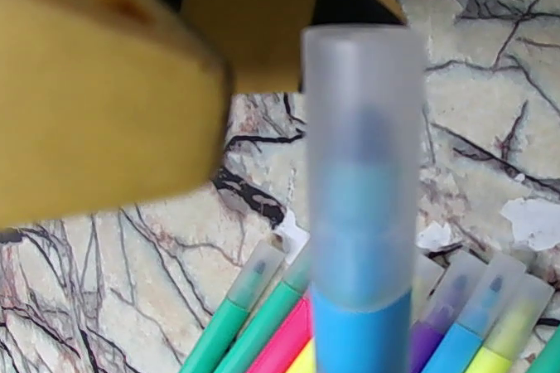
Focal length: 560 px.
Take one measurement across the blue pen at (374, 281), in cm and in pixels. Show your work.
True size ≈ 1.3 cm
Endpoints: (312, 281), (412, 281)
Size in pixels = 412 - 312 = 100 px
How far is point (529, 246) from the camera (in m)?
0.232
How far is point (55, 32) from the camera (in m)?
0.045
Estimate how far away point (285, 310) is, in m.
0.250
